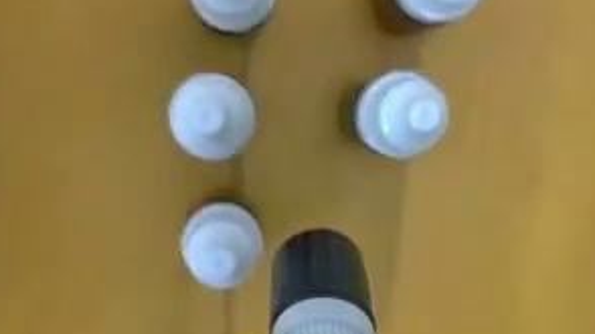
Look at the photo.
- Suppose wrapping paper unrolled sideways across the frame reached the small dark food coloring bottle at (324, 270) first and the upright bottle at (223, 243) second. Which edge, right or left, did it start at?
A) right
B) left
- A
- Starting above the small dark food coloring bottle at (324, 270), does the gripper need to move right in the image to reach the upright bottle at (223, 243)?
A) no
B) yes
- A
